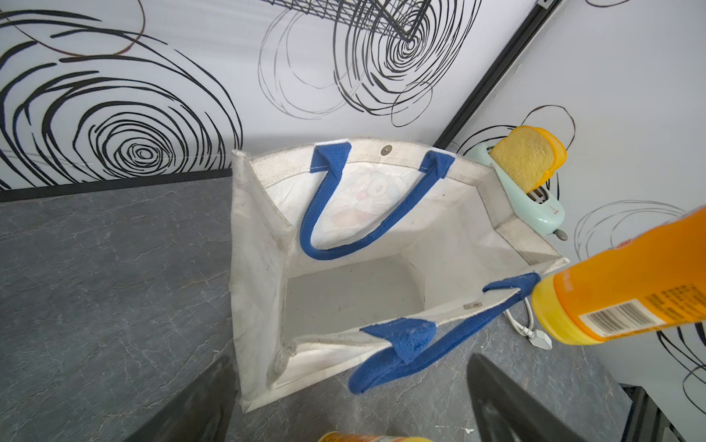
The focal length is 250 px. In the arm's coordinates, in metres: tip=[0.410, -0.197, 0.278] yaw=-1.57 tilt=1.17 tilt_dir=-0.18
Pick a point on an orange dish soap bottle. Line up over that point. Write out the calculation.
Orange dish soap bottle: at (636, 289)
Where the gripper would land: (264, 407)
Error right in the picture ≈ 0.150 m
Error up in the picture ≈ 0.036 m
Picture right, in the arm's axes = (cos(yaw), sin(yaw)) = (cos(-1.57), sin(-1.57)) = (0.001, -1.000)
Picture up, in the arm's axes = (-sin(yaw), cos(yaw)) = (1.000, 0.001)
Move = error right · picture right + error up · picture up = 0.150 · (0.001, -1.000) + 0.036 · (1.000, 0.001) = (0.036, -0.150) m
Goal = tip + move = (0.410, -0.197) + (0.036, -0.150) = (0.446, -0.347) m
Distance to move = √(0.036² + (-0.150)²) = 0.154 m
Lined up to begin with (within 0.02 m)? 0.154 ≥ 0.02, so no
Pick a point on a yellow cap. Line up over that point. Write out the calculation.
Yellow cap: at (552, 316)
Where the gripper would land: (264, 407)
Error right in the picture ≈ 0.155 m
Error up in the picture ≈ 0.038 m
Picture right, in the arm's axes = (cos(yaw), sin(yaw)) = (cos(-1.57), sin(-1.57)) = (0.001, -1.000)
Picture up, in the arm's axes = (-sin(yaw), cos(yaw)) = (1.000, 0.001)
Move = error right · picture right + error up · picture up = 0.155 · (0.001, -1.000) + 0.038 · (1.000, 0.001) = (0.038, -0.155) m
Goal = tip + move = (0.410, -0.197) + (0.038, -0.155) = (0.448, -0.352) m
Distance to move = √(0.038² + (-0.155)²) = 0.160 m
Lined up to begin with (within 0.02 m)? 0.160 ≥ 0.02, so no
